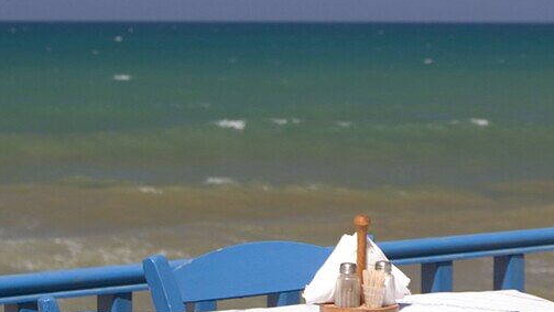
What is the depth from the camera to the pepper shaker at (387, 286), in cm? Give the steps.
Edge pixels: (383, 260), (389, 306)
Physical size across the view ≈ 9.0 cm
Size in the image = √((389 - 383)² + (306 - 260)²) = 46 px
Focal length ≈ 1450 px
Depth = focal length × physical size / size in the image = 1450 × 9.0 / 46 = 283.7 cm
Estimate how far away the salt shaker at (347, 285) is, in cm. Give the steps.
Edge pixels: (347, 261), (347, 309)
Physical size across the view ≈ 9.1 cm
Size in the image = 309 - 261 = 48 px
Depth = focal length × physical size / size in the image = 1450 × 9.1 / 48 = 274.9 cm
